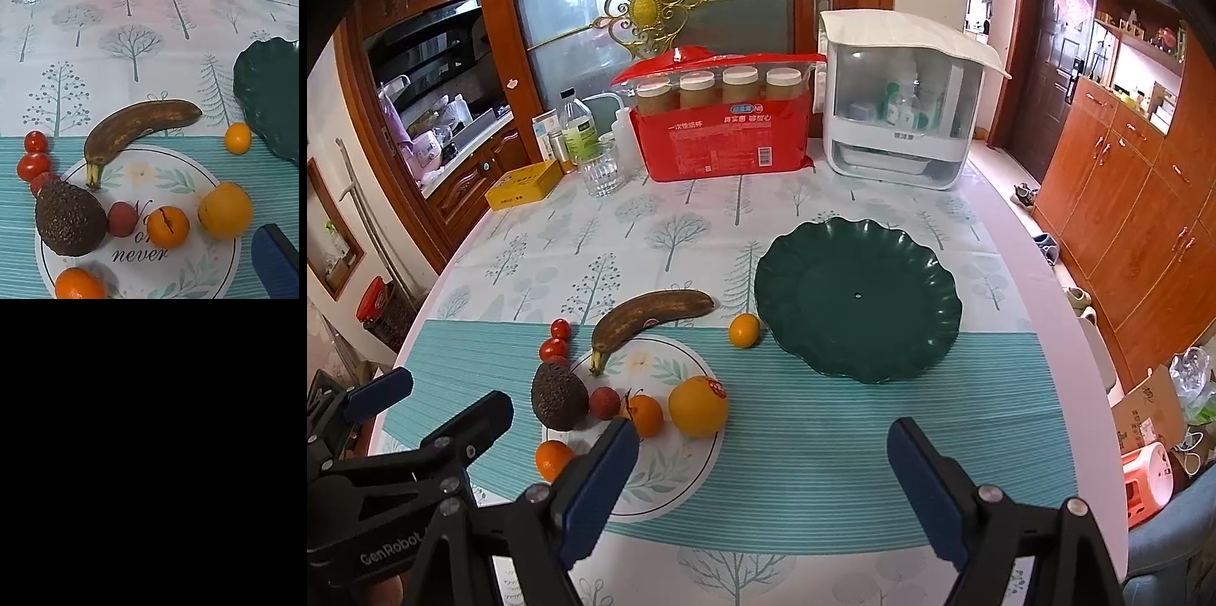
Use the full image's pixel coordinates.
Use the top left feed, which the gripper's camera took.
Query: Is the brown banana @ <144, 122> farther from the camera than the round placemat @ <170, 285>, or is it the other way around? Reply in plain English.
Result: The brown banana is more distant.
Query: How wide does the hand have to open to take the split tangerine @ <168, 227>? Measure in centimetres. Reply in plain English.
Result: Best guess: 4.0 cm.
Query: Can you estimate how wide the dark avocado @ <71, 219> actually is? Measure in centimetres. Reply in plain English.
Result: Maybe 6.0 cm.
